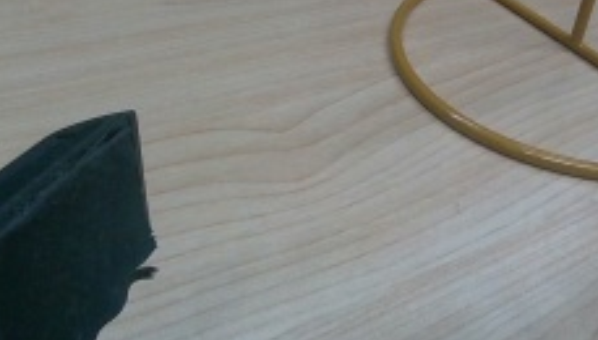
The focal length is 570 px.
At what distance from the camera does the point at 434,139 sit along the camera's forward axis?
0.196 metres

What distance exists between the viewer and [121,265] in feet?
0.284

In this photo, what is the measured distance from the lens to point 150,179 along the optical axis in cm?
19.0

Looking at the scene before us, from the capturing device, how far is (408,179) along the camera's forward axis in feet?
0.601

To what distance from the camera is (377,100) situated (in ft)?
0.699

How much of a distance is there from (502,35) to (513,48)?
0.41 inches

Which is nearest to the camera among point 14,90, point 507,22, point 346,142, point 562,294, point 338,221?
point 562,294

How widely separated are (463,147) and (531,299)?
6.1 cm

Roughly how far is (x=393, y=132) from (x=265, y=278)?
7.3cm

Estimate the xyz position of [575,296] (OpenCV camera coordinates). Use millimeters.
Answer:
(75, 34, 148)

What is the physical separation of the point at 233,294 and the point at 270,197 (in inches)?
1.39

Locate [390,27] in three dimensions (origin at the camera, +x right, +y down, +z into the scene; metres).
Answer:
(0.042, -0.065, 0.251)

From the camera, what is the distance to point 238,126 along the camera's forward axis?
20.6cm

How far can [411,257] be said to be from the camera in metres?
0.162

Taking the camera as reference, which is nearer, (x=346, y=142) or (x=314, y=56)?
(x=346, y=142)

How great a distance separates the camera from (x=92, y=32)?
257mm

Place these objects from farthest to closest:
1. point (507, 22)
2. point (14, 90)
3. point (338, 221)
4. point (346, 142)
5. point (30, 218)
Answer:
point (507, 22)
point (14, 90)
point (346, 142)
point (338, 221)
point (30, 218)

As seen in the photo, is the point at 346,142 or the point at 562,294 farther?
the point at 346,142

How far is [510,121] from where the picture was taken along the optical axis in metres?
0.200

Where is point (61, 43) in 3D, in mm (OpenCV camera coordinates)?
(-101, -55, 252)

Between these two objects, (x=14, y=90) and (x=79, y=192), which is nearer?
(x=79, y=192)

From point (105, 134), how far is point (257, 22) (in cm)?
18.6
